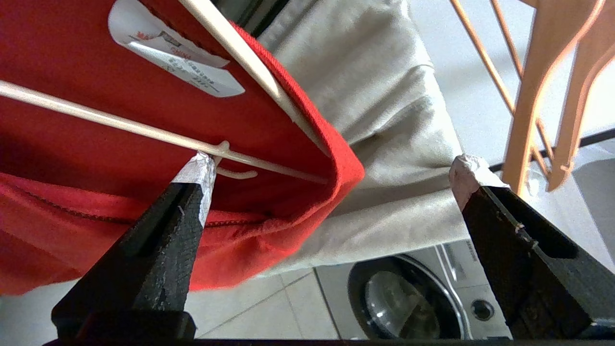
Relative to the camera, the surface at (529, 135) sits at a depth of 26 cm.
